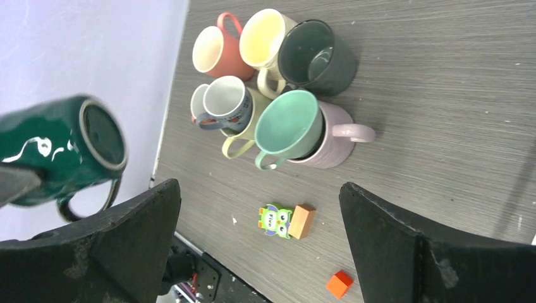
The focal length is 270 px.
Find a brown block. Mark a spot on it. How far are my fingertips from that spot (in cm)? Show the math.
Where the fingertips would meet: pixel (259, 188), depth ≈ 14.9 cm
Brown block: pixel (304, 211), depth ≈ 43.0 cm
Forward = object depth - fingertip depth = 43.0 - 14.9 = 28.1 cm
Right of the fingertips ≈ 6.5 cm
Down from the fingertips ≈ 7.1 cm
Straight-line distance = √(forward² + right² + down²) = √(28.1² + 6.5² + 7.1²) = 29.7 cm
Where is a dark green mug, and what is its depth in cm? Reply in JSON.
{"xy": [62, 139], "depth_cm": 21.2}
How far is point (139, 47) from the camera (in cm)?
71.1
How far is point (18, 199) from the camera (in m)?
0.219
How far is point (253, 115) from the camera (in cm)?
42.4
